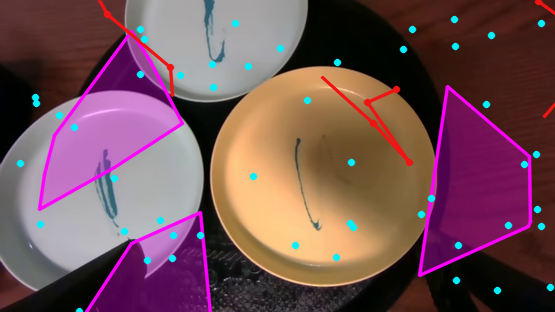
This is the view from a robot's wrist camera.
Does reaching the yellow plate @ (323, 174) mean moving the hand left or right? right
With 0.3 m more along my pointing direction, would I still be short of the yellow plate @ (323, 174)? no
